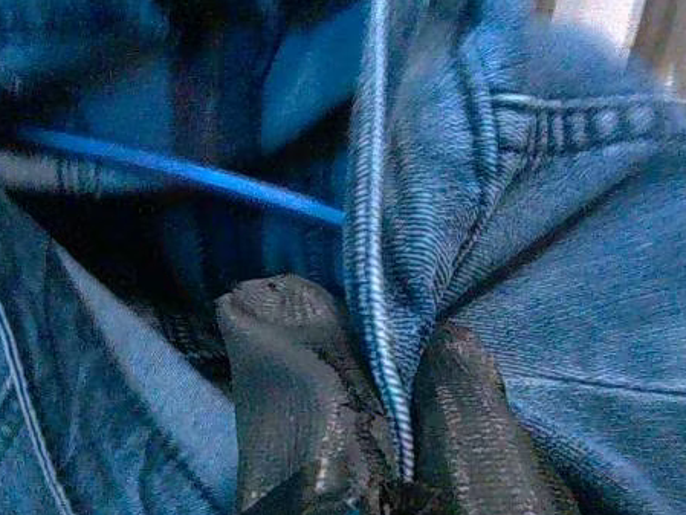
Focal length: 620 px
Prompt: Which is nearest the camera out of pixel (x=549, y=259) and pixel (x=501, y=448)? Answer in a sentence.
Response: I'd say pixel (x=501, y=448).

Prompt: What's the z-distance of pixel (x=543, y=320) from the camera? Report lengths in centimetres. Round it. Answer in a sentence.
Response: It's 11 cm away.

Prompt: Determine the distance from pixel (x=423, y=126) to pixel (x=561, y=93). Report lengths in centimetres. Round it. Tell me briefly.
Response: Looks like 3 cm.

